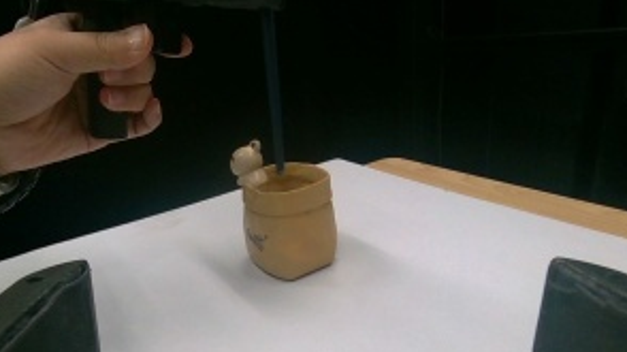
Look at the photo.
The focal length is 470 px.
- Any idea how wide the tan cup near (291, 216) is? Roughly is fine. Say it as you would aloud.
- Seventy-three millimetres
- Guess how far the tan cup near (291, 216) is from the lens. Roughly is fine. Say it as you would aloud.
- Three hundred fifty-five millimetres
